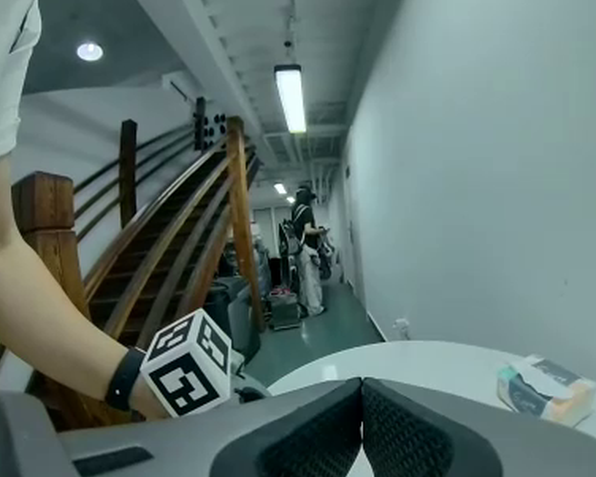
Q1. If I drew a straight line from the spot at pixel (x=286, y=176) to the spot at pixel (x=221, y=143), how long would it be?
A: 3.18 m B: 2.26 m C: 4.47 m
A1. B

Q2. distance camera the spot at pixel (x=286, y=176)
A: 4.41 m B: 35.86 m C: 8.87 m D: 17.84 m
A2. A

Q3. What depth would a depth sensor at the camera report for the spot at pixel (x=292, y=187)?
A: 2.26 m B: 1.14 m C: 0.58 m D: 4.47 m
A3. D

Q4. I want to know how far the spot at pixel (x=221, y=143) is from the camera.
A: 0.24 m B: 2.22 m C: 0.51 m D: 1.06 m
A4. B

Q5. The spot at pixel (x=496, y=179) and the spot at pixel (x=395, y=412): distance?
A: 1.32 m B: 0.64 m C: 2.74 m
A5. B

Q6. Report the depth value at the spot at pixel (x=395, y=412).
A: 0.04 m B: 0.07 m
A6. B

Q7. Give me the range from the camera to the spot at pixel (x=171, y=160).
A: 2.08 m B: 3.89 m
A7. B

